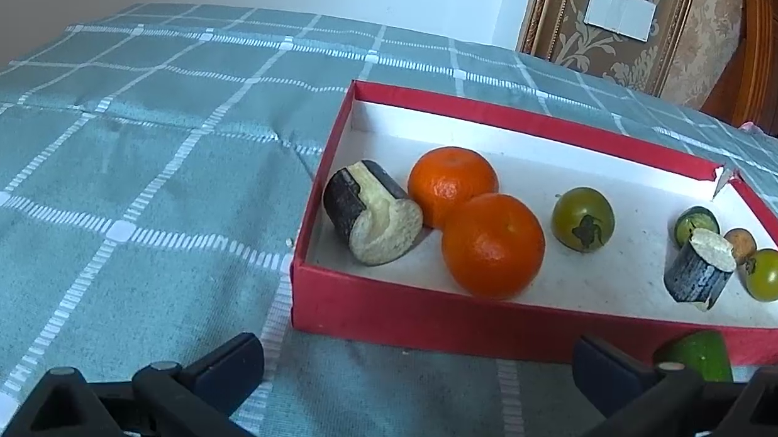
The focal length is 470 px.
If this shot were displayed unmirrored, unlike a selfie preview, is the cucumber stub at x=373, y=215 on the left or right of the green tomato at x=583, y=221?
Answer:
left
If the robot finishes with the green tomato at x=583, y=221 and moves on to the cucumber stub at x=373, y=215, is its sideways motion in the image to the left or right?
Answer:
left
